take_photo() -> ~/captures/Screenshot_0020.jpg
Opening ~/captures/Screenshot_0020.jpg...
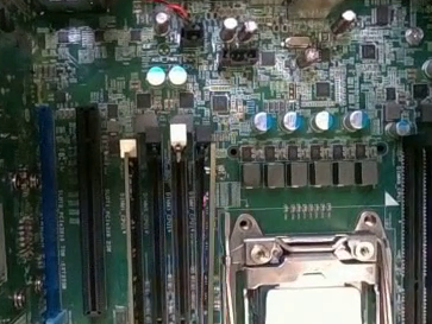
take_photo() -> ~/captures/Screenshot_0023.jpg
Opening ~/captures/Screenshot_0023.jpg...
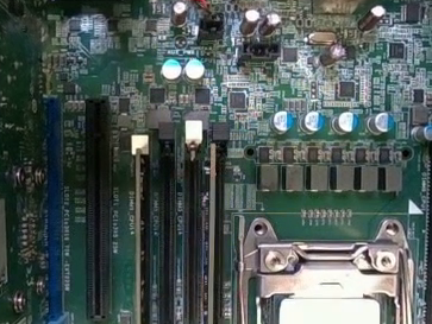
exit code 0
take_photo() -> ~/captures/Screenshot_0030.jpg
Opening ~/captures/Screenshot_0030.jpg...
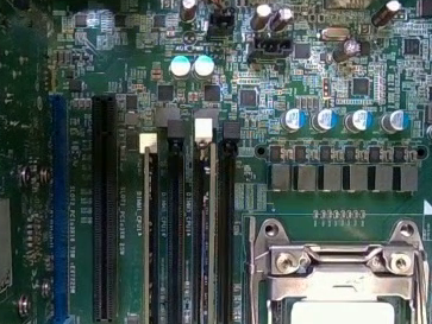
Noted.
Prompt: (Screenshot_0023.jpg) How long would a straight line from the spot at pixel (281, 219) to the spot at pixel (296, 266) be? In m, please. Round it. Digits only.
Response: 0.02

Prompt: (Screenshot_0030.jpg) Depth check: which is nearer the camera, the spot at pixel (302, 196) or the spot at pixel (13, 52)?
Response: spot at pixel (13, 52)

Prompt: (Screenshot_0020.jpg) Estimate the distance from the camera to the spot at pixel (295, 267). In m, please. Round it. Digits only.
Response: 0.21

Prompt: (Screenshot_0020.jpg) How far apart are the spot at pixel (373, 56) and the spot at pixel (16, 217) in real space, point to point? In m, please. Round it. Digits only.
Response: 0.17

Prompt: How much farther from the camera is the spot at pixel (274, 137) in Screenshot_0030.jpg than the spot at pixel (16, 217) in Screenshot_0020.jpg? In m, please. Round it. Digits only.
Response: 0.04

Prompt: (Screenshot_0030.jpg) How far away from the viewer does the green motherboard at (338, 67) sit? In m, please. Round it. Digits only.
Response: 0.20

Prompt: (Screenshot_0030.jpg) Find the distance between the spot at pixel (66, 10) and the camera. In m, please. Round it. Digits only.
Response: 0.19

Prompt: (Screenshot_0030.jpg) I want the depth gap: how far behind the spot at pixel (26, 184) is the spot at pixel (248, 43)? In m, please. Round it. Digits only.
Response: 0.05

